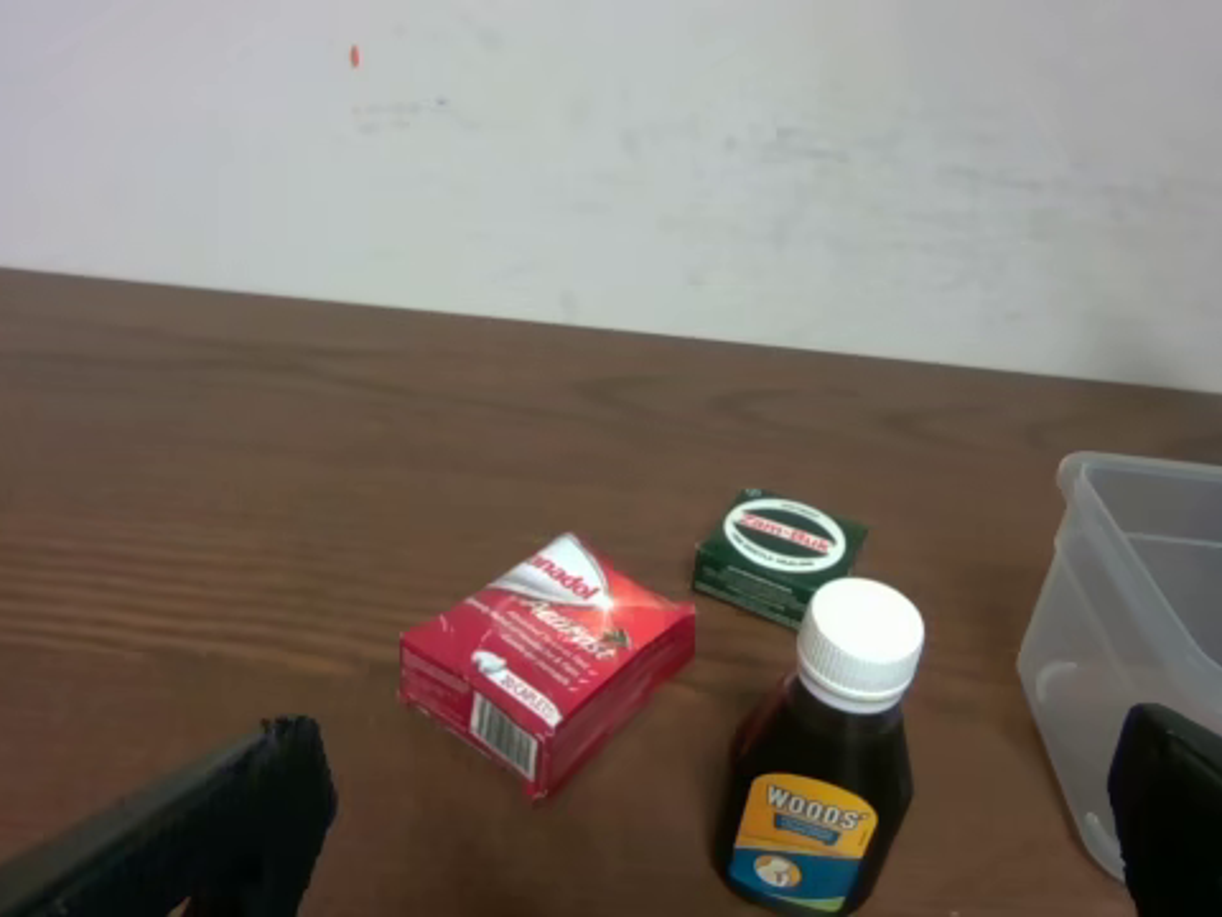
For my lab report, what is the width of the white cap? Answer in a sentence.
It measures about 2.9cm.
